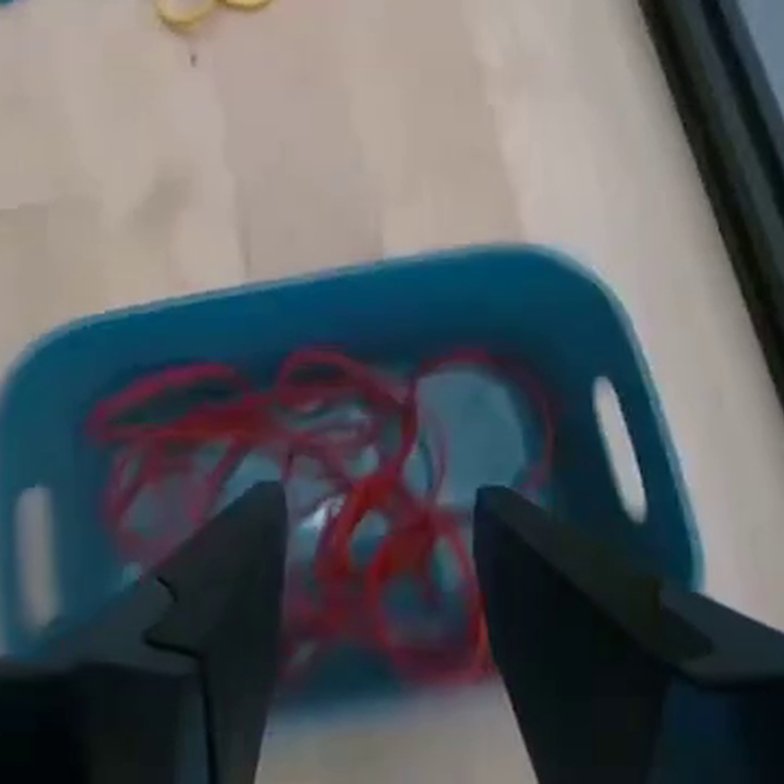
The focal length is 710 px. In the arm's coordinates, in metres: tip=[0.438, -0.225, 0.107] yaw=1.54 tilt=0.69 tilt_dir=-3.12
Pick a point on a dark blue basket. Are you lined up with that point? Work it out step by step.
Dark blue basket: at (510, 301)
Going straight down, the gripper lands at: (367, 575)
Gap right in the picture ≈ 0.038 m
Gap up in the picture ≈ 0.068 m
Picture right, in the arm's axes = (cos(yaw), sin(yaw)) = (cos(1.54), sin(1.54)) = (0.031, 1.000)
Picture up, in the arm's axes = (-sin(yaw), cos(yaw)) = (-1.000, 0.031)
Move = gap right · picture right + gap up · picture up = 0.038 · (0.031, 1.000) + 0.068 · (-1.000, 0.031) = (-0.067, 0.040) m
Goal = tip + move = (0.438, -0.225) + (-0.067, 0.040) = (0.371, -0.185) m
Length of the move = √((-0.067)² + 0.040²) = 0.078 m
Lined up (within 0.02 m)? 0.078 ≥ 0.02, so no
